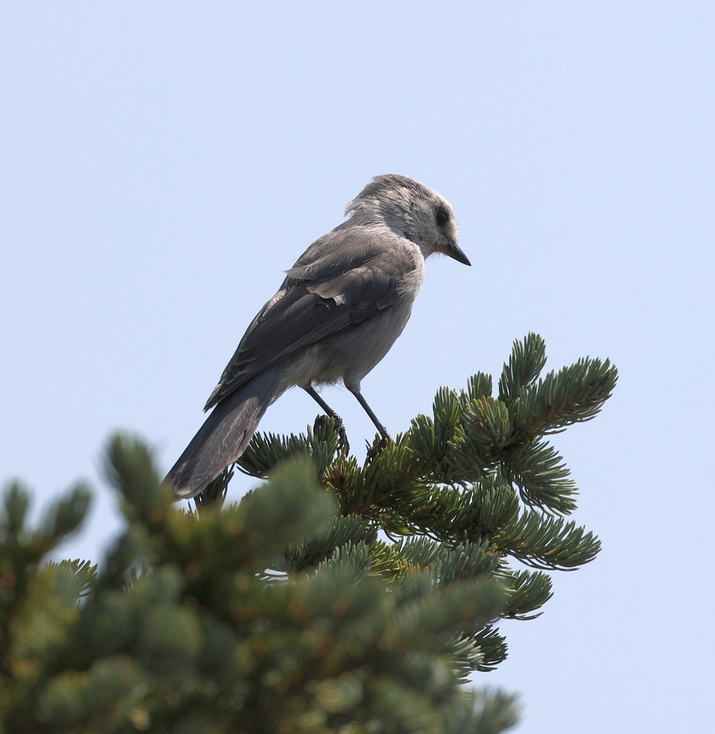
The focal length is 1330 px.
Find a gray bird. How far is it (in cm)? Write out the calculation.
Location: (325, 319)
Opposite edges: (175, 491), (435, 191)
Span in pixels = √((435 − 175)² + (491 − 191)²) = 397 px
Physical span ≈ 21.5 cm
Depth = focal length × physical span / span in pixels = 1330 × 21.5 / 397 = 72.0 cm
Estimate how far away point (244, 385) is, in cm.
64.8
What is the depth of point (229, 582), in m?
0.37
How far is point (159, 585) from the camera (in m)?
0.35
